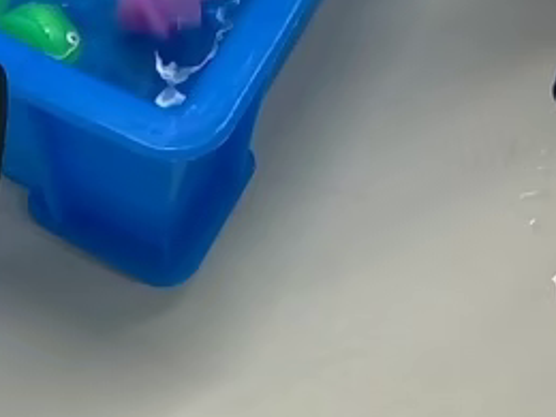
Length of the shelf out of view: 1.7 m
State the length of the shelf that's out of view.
1.7 m

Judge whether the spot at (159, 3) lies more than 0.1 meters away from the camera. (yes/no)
Yes.

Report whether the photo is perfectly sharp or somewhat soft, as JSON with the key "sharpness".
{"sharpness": "somewhat soft"}

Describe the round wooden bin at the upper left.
It's a rectangular plastic bin, not round or wooden.

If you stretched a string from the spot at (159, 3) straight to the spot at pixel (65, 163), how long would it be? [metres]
0.060 meters.

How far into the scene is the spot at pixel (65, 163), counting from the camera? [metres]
0.180 meters.

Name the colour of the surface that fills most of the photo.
Grey

